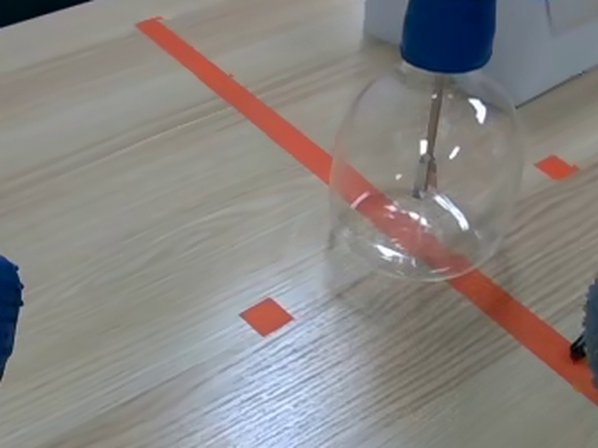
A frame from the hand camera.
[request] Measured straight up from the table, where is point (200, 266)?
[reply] 0.0 cm
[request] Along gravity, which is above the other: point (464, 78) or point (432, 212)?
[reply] point (464, 78)
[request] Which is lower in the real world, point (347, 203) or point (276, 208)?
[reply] point (276, 208)
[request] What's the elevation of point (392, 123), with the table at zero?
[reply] 8.4 cm
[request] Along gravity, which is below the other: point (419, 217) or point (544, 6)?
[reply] point (419, 217)
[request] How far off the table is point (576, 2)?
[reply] 6.4 cm
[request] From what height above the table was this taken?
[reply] 26.8 cm
